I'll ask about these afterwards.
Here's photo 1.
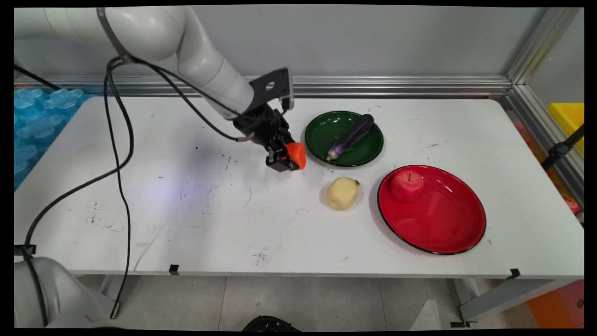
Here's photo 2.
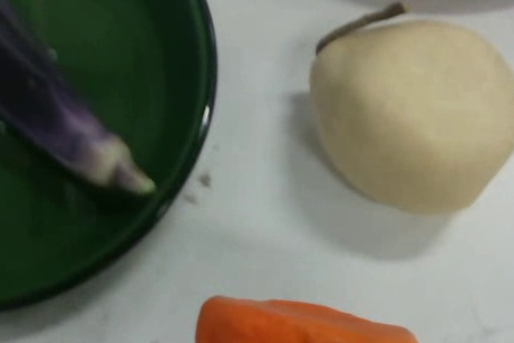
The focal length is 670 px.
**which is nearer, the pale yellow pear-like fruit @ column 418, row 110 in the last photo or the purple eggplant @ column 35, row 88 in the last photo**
the pale yellow pear-like fruit

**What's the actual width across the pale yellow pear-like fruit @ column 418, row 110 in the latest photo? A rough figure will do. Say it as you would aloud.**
four inches

